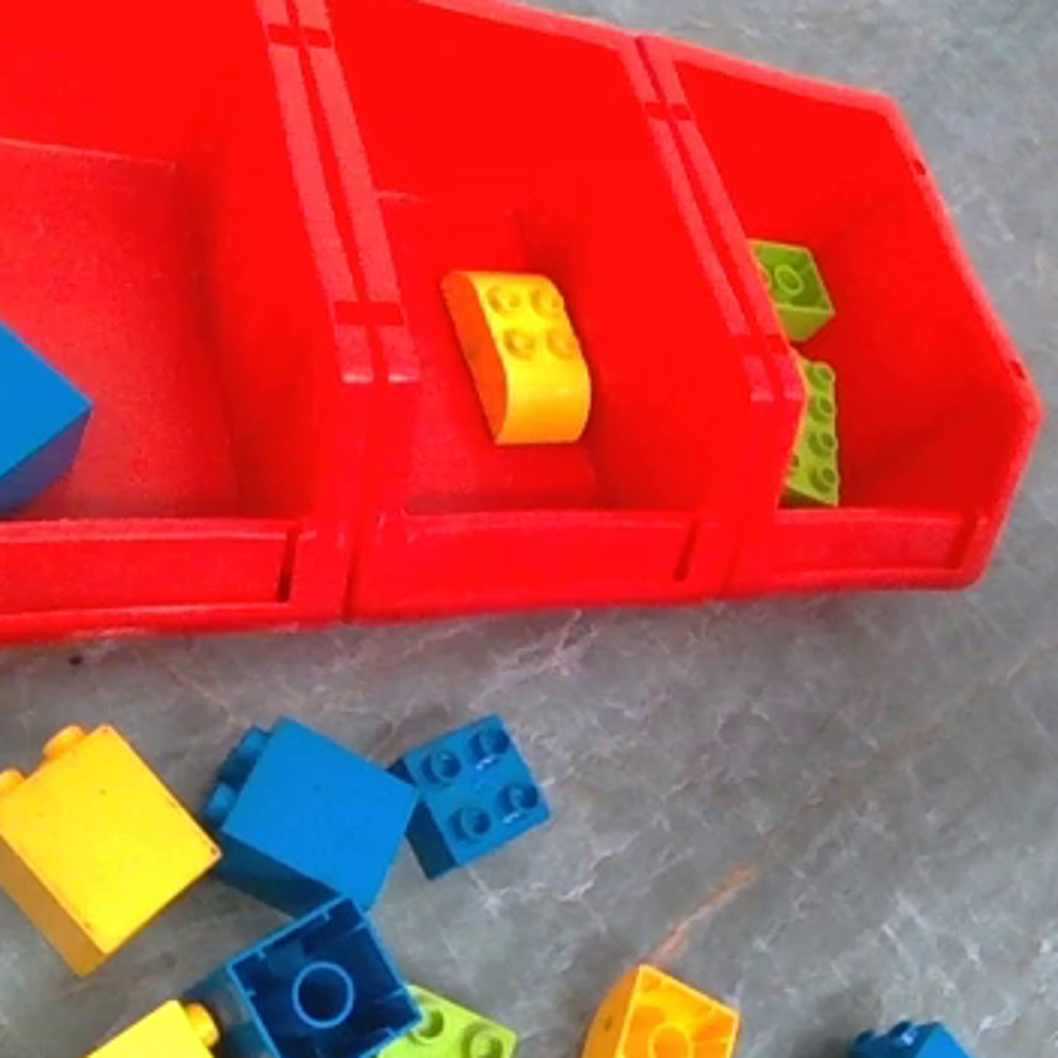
In the image, is the yellow brick at 507,318 up or down from the yellow lego at 91,848? Up.
Along the camera's depth axis, is the yellow lego at 91,848 closer or farther than the yellow brick at 507,318? Closer.
left or right: which way should the yellow lego at 91,848 move to be centred horizontally in the shot? Right.
If the yellow lego at 91,848 stays put, which way does the yellow brick at 507,318 go to reach it, right or left? Left.
Does the yellow brick at 507,318 span less than 90 mm in width? Yes.
Would you say the yellow lego at 91,848 is narrower than 83 mm? Yes.
